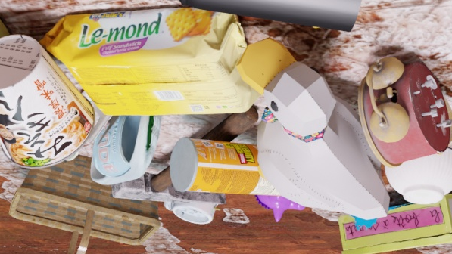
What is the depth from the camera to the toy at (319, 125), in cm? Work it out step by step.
Edge pixels: (265, 39), (336, 212)
Actual size across the line of sight ~ 22.7 cm
Size in pixels = sqrt((336 - 265)**2 + (212 - 39)**2) = 187 px
Focal length ~ 690 px
Depth = focal length * actual size / size in pixels = 690 * 22.7 / 187 = 83.8 cm
